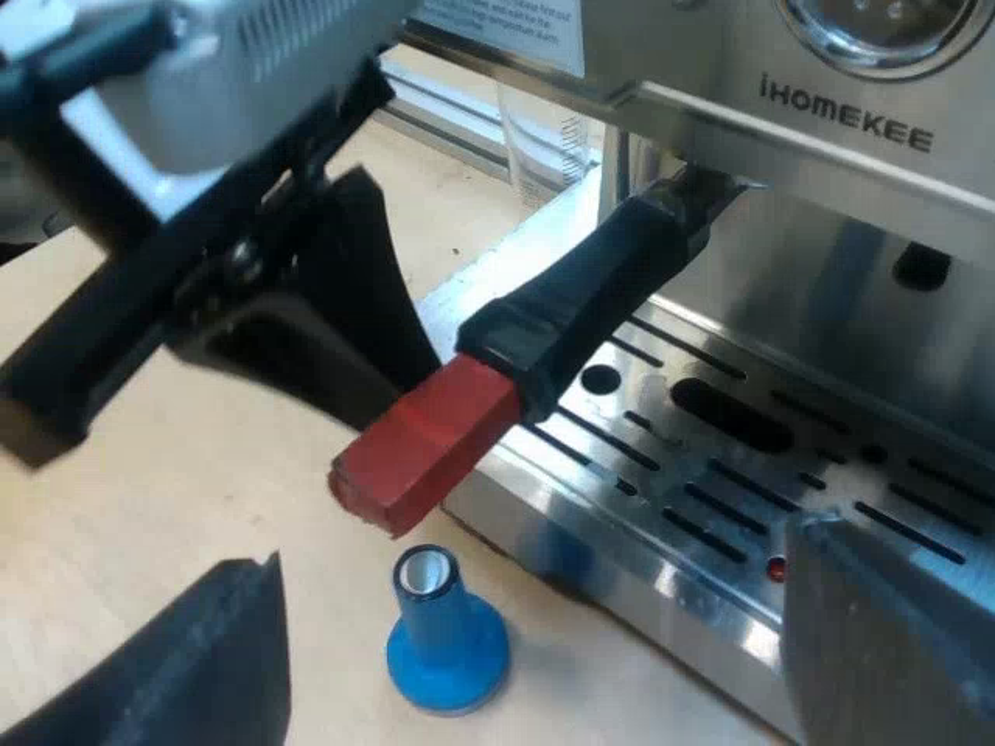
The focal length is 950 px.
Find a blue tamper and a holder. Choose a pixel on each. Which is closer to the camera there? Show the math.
Blue tamper: pixel (443, 630), depth ≈ 35.2 cm
Holder: pixel (599, 288), depth ≈ 25.0 cm
Compare the depths: 25.0 < 35.2
Answer: holder
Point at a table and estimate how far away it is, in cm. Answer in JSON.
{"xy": [187, 498], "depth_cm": 46.5}
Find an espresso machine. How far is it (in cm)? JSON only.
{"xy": [840, 311], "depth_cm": 38.2}
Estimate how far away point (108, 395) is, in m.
0.193
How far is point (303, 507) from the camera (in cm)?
45.5
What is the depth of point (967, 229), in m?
0.198
